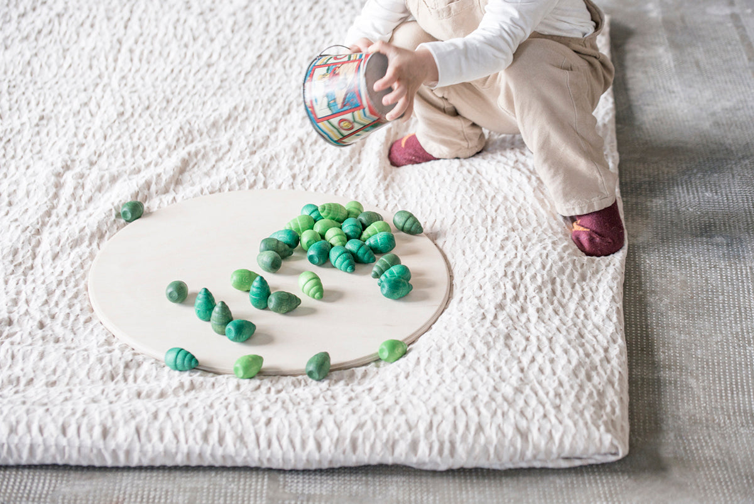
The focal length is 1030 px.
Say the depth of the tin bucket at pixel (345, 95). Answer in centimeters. It's about 102.0 cm away.
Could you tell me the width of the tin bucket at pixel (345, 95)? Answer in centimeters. My estimate is 9.9 cm.
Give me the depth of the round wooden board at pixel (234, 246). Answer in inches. Maybe 45.5 in.
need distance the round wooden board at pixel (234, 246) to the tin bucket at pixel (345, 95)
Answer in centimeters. Roughly 23.9 cm.
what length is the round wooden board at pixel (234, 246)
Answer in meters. I'd guess 0.377 m.
